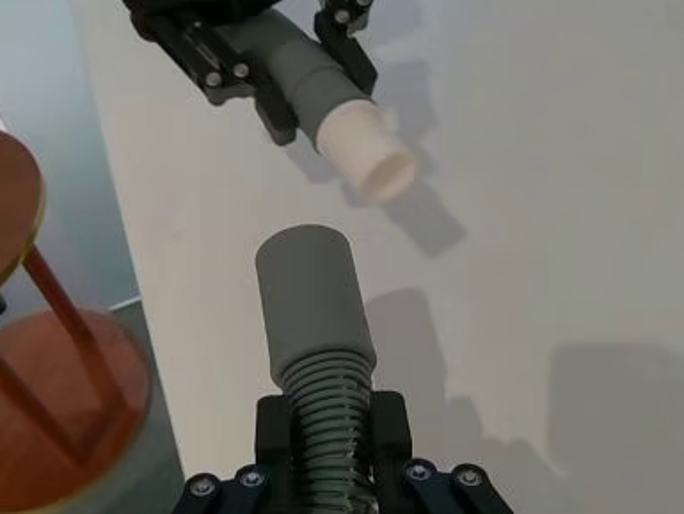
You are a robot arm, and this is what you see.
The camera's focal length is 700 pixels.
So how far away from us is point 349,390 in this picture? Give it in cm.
16.2 cm.
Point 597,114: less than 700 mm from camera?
Yes.
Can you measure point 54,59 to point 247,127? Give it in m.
0.557 m.
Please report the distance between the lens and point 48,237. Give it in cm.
119.8 cm.
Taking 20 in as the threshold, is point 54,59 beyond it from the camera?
Yes.
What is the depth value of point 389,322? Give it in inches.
12.8 in.
